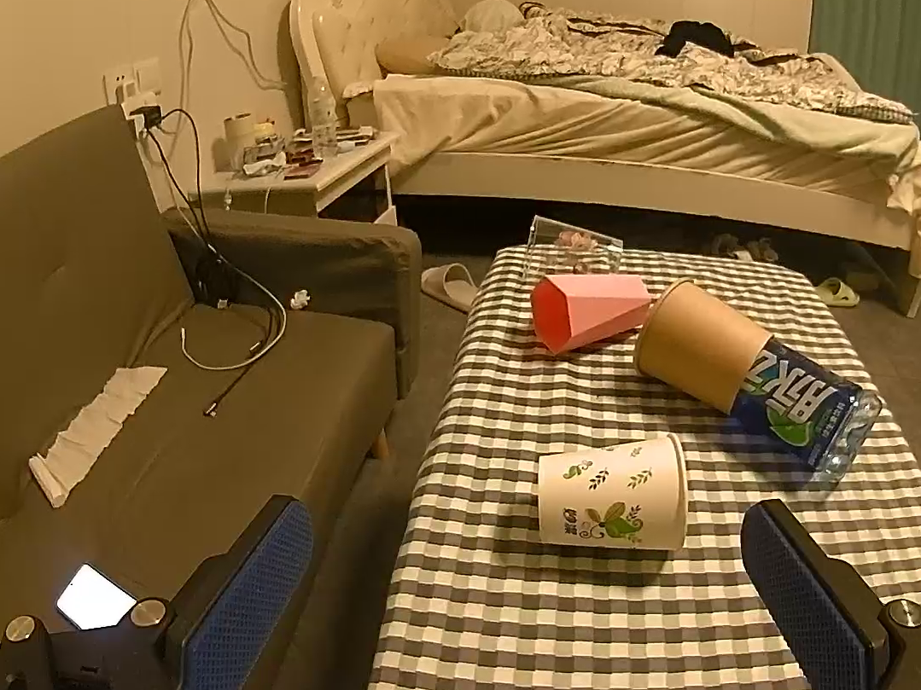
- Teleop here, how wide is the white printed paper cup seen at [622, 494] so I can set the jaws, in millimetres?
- 57 millimetres
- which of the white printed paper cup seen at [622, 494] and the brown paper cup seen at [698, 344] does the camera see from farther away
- the brown paper cup
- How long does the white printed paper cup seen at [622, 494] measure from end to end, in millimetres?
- 82 millimetres
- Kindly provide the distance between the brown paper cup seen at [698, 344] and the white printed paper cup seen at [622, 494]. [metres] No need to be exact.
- 0.16 metres
